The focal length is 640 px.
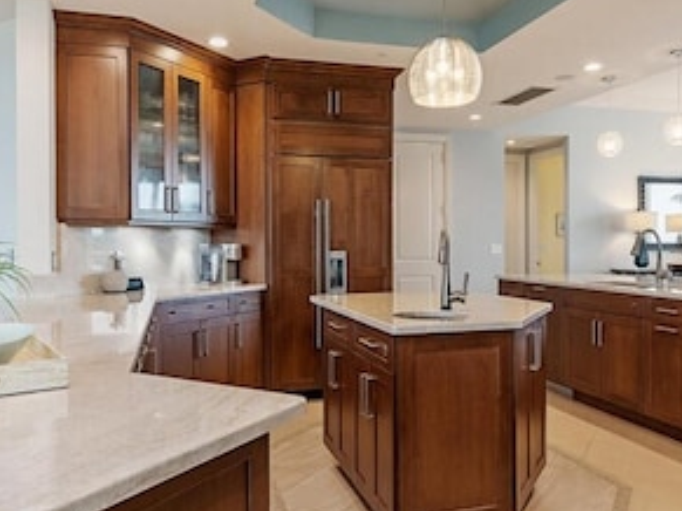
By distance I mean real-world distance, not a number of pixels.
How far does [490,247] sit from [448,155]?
3.90 ft

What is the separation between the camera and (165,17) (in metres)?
3.92

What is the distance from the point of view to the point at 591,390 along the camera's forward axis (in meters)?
4.47

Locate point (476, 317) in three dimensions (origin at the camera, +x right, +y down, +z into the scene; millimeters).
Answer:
(575, 258, 2699)

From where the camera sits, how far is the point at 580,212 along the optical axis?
25.4ft

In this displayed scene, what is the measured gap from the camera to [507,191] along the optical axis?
870 cm

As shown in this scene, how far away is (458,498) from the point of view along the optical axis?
99.5 inches

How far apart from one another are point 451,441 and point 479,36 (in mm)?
3321

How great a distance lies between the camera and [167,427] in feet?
3.59

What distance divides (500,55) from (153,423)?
4170 mm

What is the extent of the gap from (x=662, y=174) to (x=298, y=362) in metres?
5.70

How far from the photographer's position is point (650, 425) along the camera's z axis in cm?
410

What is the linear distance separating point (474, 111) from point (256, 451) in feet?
18.4

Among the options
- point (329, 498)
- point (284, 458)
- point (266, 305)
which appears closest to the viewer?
point (329, 498)

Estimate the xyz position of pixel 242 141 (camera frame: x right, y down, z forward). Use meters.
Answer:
(-0.75, -0.88, 4.97)

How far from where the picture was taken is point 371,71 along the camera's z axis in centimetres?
500

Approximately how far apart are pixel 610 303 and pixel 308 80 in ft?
8.91

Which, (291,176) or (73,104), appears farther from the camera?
(291,176)

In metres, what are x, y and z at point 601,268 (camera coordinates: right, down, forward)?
(3.20, 0.15, 7.82)

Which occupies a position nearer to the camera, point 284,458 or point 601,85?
point 284,458

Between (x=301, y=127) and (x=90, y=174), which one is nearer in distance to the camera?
(x=90, y=174)

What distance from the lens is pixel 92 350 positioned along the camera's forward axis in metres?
1.95

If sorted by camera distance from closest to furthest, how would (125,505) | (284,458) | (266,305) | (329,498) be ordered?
(125,505) → (329,498) → (284,458) → (266,305)
